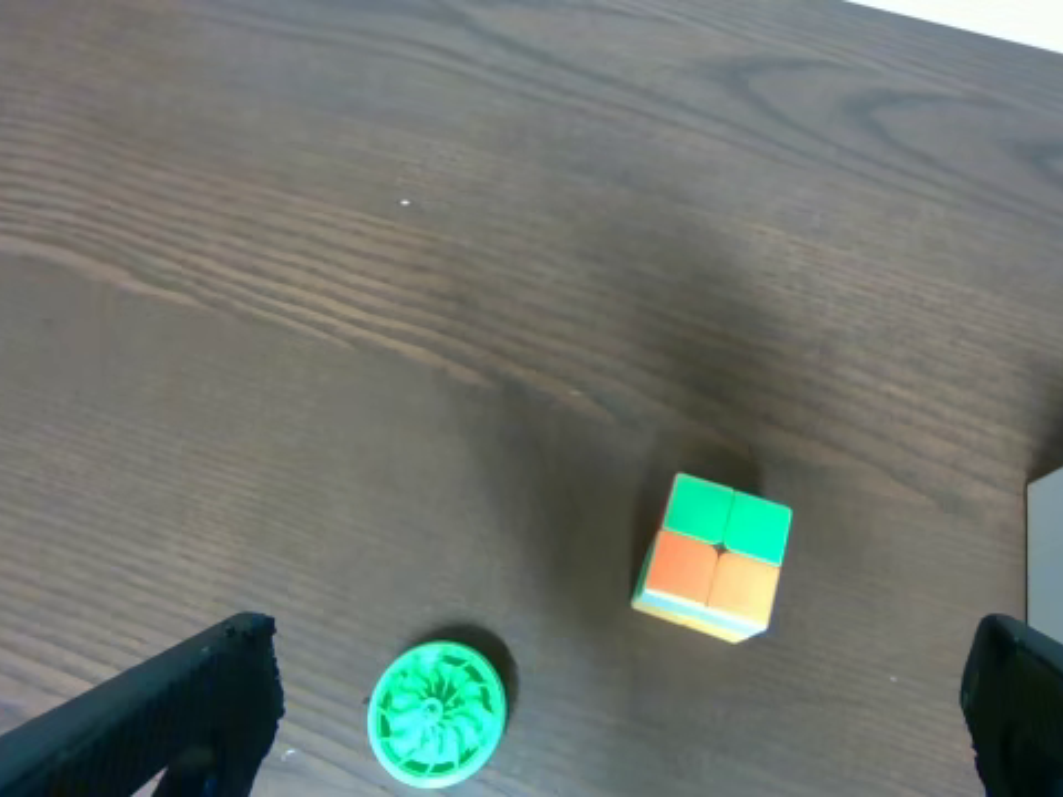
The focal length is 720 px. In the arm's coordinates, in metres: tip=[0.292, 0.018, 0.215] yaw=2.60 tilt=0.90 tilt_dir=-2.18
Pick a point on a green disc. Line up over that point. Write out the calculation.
Green disc: pixel (437, 711)
Going straight down, the gripper lands at: (564, 712)
Offset right in the picture ≈ -0.048 m
Offset up in the picture ≈ -0.001 m
Picture right, in the arm's axes = (cos(yaw), sin(yaw)) = (cos(2.60), sin(2.60)) = (-0.857, 0.516)
Picture up, in the arm's axes = (-sin(yaw), cos(yaw)) = (-0.516, -0.857)
Move = offset right × picture right + offset up × picture up = -0.048 × (-0.857, 0.516) + (-0.001) × (-0.516, -0.857) = (0.042, -0.024) m
Target = tip + move = (0.292, 0.018) + (0.042, -0.024) = (0.334, -0.006) m
Distance to move = √(0.042² + (-0.024)²) = 0.048 m
Lined up before the move (within 0.02 m)? 0.048 ≥ 0.02, so no
